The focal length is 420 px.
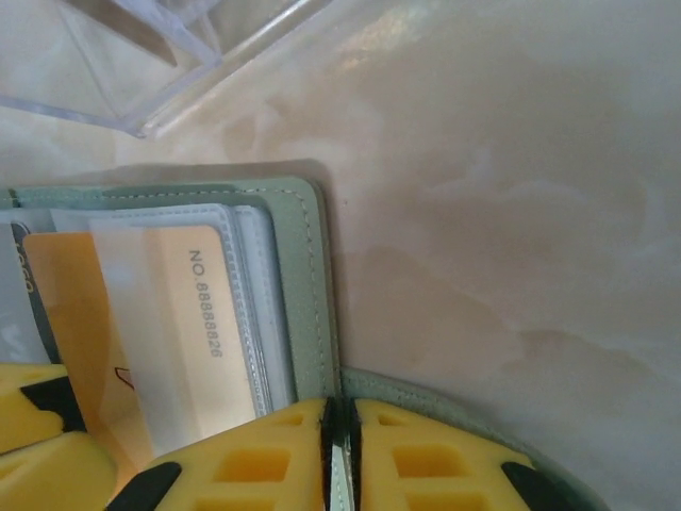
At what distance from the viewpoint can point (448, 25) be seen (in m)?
0.06

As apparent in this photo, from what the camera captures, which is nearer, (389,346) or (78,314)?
(389,346)

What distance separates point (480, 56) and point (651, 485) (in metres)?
0.08

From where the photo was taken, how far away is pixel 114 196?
0.347ft

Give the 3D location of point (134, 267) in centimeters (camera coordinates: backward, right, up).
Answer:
(-9.5, -4.7, -0.2)

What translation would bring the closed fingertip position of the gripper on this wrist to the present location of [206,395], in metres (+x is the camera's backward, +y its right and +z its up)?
(-0.007, -0.033, 0.003)

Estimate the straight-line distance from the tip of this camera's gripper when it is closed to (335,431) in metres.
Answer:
0.005

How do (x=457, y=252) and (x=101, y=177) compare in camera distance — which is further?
(x=101, y=177)

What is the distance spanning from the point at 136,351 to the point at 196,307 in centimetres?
2.6

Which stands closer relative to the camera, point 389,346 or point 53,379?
point 389,346

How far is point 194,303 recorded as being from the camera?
0.09 metres

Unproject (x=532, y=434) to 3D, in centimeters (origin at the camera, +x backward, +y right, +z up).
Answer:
(-7.8, 3.6, -3.3)

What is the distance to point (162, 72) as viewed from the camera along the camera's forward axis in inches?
3.53

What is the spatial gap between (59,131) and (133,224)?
4.4 cm

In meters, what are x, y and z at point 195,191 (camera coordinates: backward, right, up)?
(-0.095, -0.033, 0.016)

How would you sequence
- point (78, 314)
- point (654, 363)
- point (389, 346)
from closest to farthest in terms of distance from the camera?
point (654, 363) < point (389, 346) < point (78, 314)

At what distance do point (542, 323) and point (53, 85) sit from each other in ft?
0.41

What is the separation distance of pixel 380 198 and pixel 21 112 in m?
0.11

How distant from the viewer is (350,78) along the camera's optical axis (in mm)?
72

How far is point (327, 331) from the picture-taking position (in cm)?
8.8

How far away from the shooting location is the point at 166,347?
0.10 m

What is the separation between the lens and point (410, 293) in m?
0.08

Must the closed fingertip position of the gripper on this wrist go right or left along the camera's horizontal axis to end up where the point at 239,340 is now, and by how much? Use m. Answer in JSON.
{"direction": "left", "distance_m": 0.023}

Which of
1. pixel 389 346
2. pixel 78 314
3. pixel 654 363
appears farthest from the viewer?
pixel 78 314

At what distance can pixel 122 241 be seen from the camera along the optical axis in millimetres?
93

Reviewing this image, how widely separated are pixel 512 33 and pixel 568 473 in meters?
0.08

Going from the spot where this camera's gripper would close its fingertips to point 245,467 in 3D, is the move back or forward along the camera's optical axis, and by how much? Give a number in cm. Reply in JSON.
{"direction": "back", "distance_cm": 2.2}
